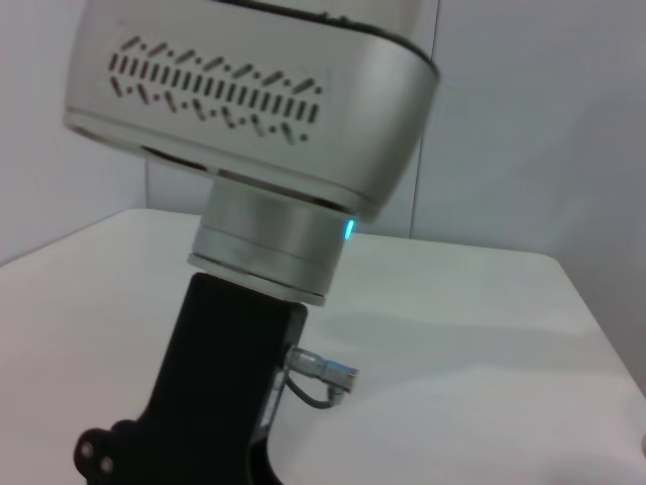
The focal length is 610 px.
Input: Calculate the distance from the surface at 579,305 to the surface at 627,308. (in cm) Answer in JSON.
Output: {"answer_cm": 23.9}
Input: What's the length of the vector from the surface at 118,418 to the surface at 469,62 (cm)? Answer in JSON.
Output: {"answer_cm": 61.3}
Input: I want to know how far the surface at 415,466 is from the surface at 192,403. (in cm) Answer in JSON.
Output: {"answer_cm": 19.6}
